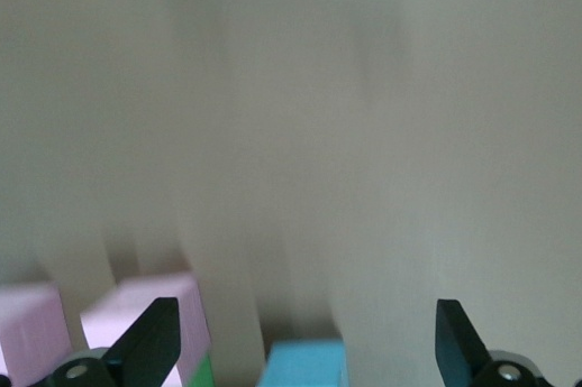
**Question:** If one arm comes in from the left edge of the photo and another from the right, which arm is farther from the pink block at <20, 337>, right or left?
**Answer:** right

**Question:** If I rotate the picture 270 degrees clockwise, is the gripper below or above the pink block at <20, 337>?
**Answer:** above

